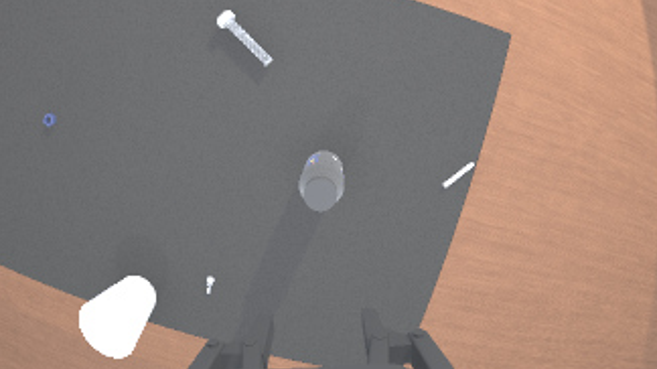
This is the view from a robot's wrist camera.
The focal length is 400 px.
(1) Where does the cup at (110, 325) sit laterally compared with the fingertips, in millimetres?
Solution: 294 millimetres left.
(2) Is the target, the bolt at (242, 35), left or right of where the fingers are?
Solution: Left.
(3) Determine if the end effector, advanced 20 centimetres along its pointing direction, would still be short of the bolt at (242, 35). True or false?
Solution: True.
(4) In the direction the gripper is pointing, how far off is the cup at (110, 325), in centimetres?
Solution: ~26.8 centimetres.
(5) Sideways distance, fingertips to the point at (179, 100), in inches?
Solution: 6.8 inches left.
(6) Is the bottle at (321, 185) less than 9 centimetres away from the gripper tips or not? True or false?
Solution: False.
